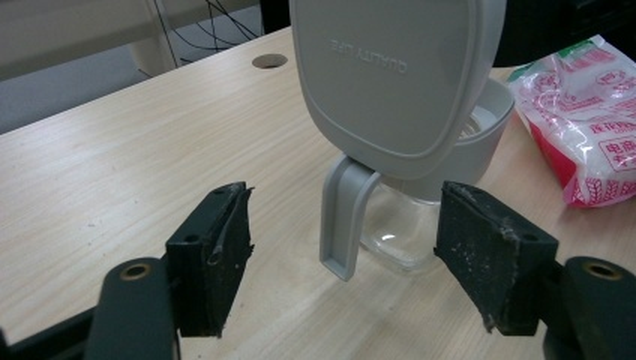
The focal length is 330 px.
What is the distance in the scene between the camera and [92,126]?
0.346 m

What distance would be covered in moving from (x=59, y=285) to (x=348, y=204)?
0.645 feet

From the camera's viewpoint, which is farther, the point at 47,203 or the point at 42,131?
the point at 42,131

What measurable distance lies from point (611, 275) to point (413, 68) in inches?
2.84

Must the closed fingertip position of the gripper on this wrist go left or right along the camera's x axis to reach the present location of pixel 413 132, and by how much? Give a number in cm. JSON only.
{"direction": "right", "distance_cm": 2.4}

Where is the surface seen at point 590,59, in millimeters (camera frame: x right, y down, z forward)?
(281, -125, 333)

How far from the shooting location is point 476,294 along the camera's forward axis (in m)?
0.085

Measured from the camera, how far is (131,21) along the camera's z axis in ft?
4.479

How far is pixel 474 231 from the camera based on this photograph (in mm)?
84

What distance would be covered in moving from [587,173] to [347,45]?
215 millimetres

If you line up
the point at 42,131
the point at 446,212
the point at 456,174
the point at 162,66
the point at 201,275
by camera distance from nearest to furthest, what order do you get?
1. the point at 201,275
2. the point at 446,212
3. the point at 456,174
4. the point at 42,131
5. the point at 162,66

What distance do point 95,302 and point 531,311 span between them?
0.229m

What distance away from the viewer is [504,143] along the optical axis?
309 millimetres

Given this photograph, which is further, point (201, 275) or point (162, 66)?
point (162, 66)

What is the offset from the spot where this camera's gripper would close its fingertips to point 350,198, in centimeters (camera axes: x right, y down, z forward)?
(0.5, 0.1, 3.7)

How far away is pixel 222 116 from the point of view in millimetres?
356

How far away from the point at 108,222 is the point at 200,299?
0.722ft

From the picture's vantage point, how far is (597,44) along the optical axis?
0.341 m

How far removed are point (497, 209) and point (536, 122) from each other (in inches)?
9.37

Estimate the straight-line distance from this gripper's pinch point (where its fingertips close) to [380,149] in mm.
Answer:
31

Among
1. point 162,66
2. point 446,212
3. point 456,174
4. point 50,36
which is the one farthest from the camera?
point 162,66

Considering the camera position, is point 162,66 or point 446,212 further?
point 162,66

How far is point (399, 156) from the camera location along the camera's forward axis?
0.127 m

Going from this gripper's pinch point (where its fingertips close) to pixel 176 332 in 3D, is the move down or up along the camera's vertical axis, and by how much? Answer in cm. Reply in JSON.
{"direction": "down", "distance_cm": 1.8}

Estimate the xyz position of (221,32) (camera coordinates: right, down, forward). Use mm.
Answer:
(-510, -781, 1708)

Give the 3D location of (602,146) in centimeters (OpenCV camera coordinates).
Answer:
(20.4, -2.5, 23.2)

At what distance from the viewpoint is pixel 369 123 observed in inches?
5.06
